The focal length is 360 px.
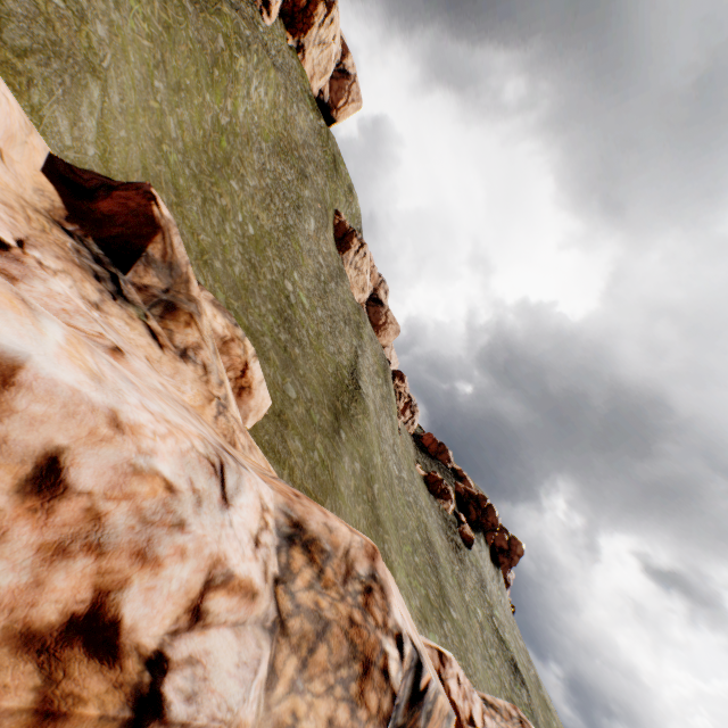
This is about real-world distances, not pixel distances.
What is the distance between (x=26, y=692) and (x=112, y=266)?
34.8 feet

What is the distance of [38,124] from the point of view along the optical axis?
1138cm

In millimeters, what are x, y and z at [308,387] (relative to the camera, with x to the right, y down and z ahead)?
(-4080, 1725, 26922)

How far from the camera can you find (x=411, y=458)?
185 ft

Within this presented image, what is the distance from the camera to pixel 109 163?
14531mm

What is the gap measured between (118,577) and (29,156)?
12424mm

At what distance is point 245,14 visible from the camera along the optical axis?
1879 inches

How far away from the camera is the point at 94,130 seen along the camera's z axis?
13.7 metres

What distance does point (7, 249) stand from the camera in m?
6.75

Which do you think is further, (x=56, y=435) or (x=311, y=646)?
(x=311, y=646)

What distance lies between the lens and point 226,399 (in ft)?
37.2

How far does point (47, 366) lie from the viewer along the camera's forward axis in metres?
2.53

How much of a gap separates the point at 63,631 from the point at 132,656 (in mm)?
659

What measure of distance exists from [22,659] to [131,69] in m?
22.3

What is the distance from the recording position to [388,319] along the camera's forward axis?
2657 inches

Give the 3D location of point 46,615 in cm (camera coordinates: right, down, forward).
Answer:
(-241, 191, 276)

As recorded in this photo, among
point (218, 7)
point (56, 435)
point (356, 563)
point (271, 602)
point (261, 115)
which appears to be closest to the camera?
point (56, 435)

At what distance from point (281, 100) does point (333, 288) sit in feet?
80.9

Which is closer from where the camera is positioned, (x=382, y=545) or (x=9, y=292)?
(x=9, y=292)

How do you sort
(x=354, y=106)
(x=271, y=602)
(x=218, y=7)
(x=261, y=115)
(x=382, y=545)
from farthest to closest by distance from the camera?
(x=354, y=106)
(x=261, y=115)
(x=218, y=7)
(x=382, y=545)
(x=271, y=602)

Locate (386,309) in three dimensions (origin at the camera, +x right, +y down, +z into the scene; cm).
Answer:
(421, -1025, 6906)

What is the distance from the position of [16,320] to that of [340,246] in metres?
61.8

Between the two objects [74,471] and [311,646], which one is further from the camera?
[311,646]
